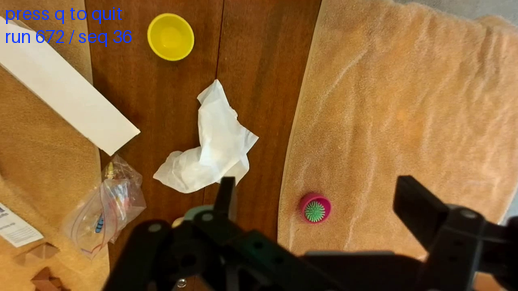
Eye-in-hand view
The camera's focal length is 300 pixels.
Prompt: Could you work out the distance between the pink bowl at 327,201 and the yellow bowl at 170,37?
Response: Straight line: 38.5cm.

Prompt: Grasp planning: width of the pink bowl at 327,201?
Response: Around 6.2cm, I'd say.

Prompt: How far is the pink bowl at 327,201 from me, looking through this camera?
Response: The pink bowl at 327,201 sits about 55.6cm away.

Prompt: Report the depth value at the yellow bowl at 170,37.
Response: 42.4cm.

